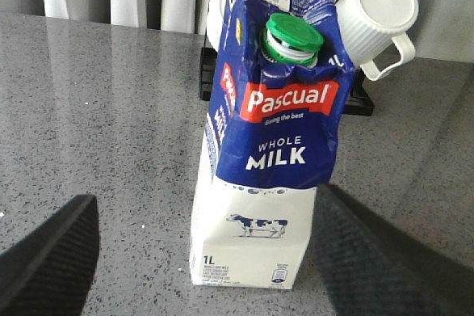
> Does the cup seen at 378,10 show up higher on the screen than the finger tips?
yes
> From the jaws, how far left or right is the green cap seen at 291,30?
right by 4.0 centimeters
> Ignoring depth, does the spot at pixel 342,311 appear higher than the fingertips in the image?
no
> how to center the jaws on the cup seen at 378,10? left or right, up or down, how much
right by 17.5 centimeters; up by 2.8 centimeters
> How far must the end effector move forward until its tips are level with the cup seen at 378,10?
about 33.0 centimeters
